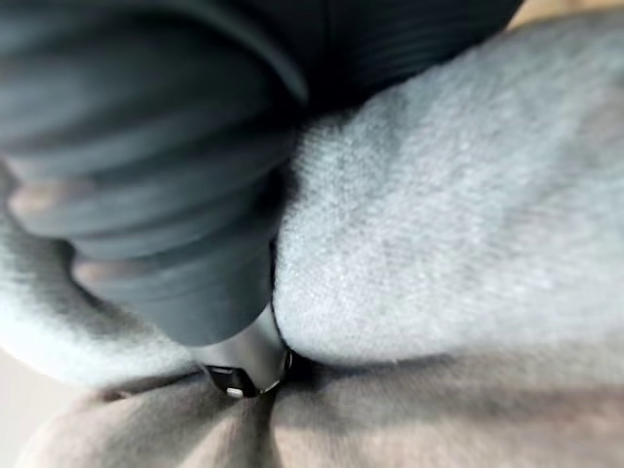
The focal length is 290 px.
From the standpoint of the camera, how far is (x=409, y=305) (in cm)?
7.1

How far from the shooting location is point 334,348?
7.1 centimetres

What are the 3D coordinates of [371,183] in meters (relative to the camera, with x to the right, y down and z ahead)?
(0.014, -0.013, 0.063)

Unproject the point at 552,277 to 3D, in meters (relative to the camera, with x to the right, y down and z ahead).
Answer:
(0.039, 0.005, 0.046)

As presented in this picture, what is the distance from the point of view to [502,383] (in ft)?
0.222

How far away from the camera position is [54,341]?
0.247 feet

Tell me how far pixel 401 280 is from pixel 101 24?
0.066 metres

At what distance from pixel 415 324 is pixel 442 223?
0.027 meters

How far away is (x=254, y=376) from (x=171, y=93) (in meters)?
0.070

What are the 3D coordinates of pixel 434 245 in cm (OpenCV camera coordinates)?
(2.8, 0.0, 6.3)

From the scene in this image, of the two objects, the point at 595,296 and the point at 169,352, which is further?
the point at 169,352

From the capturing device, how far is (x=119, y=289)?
0.206 feet

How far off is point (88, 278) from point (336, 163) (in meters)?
0.058

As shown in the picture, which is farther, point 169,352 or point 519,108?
point 169,352

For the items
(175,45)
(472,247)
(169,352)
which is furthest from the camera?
(169,352)

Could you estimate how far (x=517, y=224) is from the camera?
0.051m

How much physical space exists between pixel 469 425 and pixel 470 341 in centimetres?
1.9

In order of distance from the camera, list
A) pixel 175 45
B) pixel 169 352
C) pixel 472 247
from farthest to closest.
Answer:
pixel 169 352
pixel 472 247
pixel 175 45

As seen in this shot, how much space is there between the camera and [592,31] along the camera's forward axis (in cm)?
3.7

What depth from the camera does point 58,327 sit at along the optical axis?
75mm

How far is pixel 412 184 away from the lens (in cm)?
5.8

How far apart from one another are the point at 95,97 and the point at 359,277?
0.193ft
